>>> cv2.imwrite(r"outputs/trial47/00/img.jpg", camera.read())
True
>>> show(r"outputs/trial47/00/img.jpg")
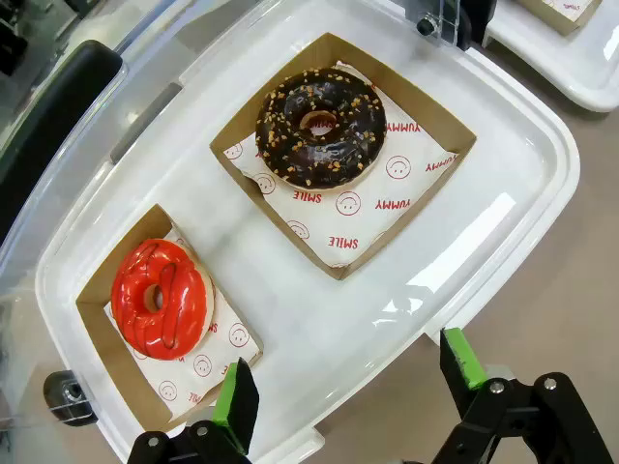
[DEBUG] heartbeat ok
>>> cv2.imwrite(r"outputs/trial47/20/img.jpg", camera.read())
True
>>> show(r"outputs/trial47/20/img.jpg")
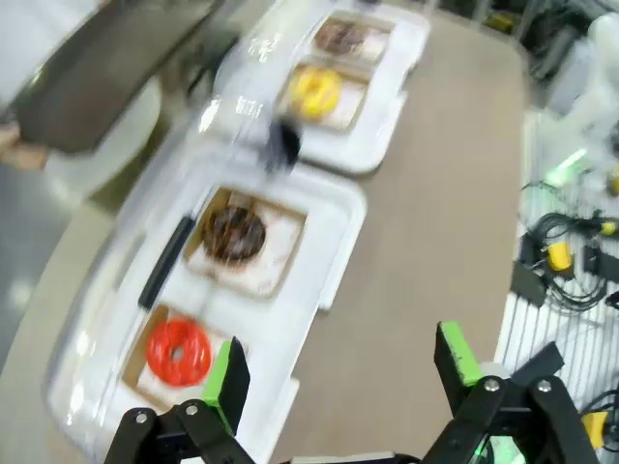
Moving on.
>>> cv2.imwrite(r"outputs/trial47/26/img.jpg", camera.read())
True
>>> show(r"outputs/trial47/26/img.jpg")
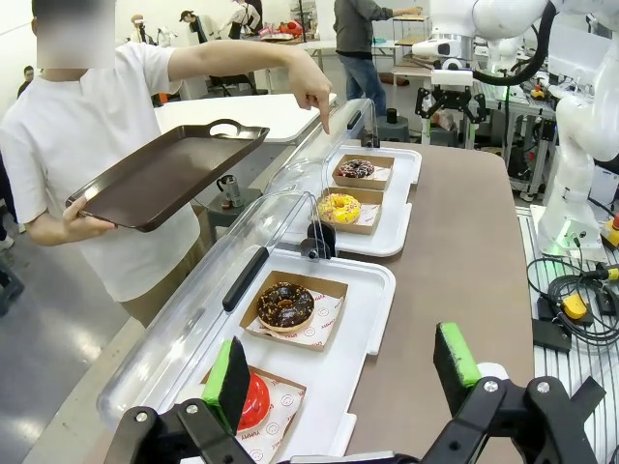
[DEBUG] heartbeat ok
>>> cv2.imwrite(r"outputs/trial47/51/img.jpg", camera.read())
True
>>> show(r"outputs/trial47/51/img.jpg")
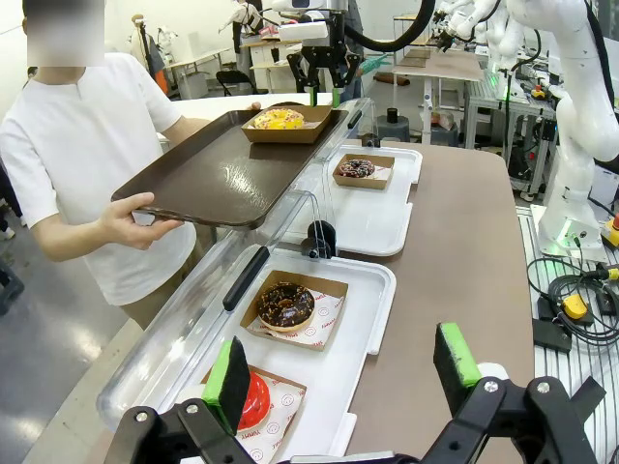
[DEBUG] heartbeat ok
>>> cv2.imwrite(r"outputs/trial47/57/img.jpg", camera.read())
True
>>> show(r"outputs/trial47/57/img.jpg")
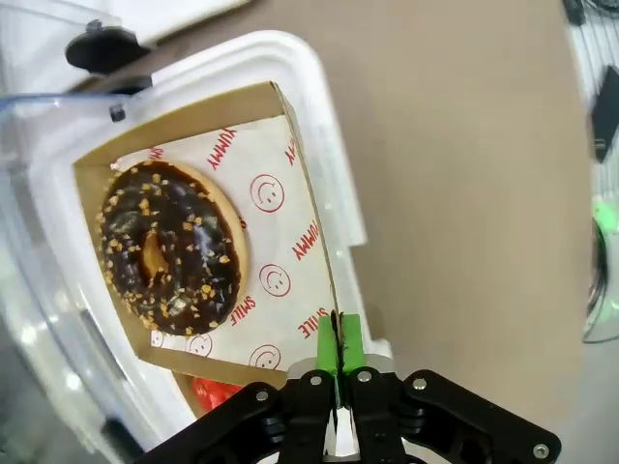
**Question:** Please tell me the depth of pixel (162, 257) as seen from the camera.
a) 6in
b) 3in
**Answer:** a

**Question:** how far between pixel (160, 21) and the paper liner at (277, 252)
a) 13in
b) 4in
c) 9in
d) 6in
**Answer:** c

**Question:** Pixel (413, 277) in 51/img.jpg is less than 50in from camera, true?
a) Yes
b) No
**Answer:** a

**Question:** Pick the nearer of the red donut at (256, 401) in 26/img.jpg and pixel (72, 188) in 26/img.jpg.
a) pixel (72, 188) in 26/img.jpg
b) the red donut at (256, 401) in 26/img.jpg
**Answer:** b

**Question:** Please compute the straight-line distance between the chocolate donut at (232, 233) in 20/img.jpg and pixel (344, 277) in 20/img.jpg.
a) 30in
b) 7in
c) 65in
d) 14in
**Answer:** b

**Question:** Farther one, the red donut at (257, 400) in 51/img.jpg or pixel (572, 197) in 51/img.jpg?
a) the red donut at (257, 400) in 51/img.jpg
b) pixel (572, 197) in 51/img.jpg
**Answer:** b

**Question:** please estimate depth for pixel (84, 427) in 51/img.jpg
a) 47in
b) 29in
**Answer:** a

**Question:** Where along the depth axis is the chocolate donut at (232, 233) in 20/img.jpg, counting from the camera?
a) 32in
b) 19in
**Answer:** b

